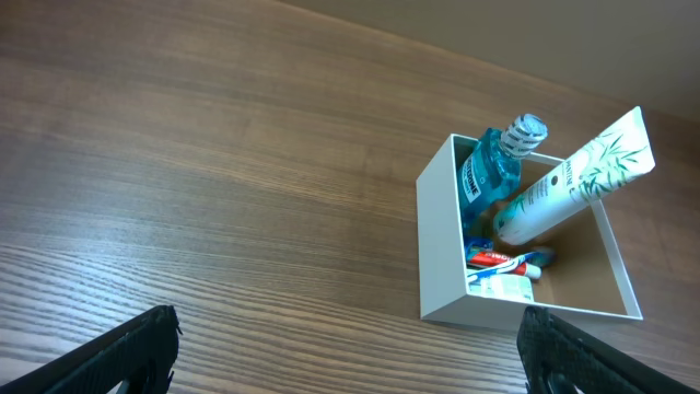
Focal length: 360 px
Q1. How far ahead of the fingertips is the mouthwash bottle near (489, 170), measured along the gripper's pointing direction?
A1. ~26.5 cm

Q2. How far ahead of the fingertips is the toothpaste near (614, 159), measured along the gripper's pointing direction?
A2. ~21.3 cm

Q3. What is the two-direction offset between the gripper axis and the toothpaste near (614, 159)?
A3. right by 22.4 cm, down by 3.0 cm

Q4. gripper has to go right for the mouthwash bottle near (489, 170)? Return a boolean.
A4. true

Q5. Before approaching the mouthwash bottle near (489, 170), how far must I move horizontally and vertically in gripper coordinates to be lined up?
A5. right by 14.1 cm, down by 6.0 cm

